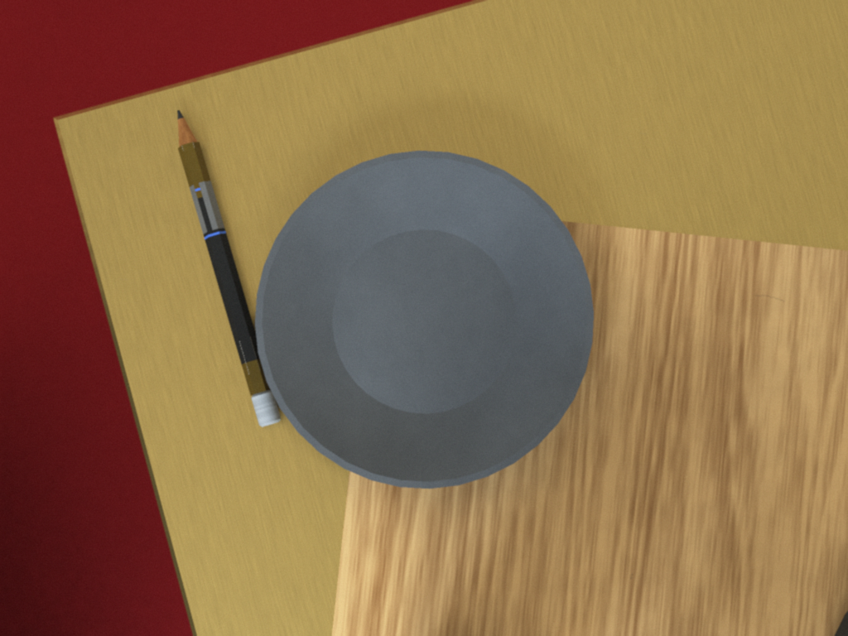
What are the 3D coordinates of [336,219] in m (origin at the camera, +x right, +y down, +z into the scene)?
(-0.038, -0.043, 0.741)

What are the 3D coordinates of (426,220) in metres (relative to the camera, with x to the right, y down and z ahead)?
(0.001, -0.043, 0.750)

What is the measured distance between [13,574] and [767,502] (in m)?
0.982

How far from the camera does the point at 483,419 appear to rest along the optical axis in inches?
29.18

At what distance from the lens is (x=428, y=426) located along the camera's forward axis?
74.3cm

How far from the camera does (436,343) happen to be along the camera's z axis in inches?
29.47

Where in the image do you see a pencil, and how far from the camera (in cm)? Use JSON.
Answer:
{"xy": [226, 273], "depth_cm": 74.6}

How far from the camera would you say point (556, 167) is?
2.485ft

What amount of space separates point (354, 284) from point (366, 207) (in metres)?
0.035

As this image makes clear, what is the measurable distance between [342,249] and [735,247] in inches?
6.82

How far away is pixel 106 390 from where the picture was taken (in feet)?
5.161

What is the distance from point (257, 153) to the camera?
0.758 m

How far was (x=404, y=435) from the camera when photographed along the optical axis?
0.741 m

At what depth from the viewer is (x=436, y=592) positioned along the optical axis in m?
0.746

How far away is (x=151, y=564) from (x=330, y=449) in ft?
2.882
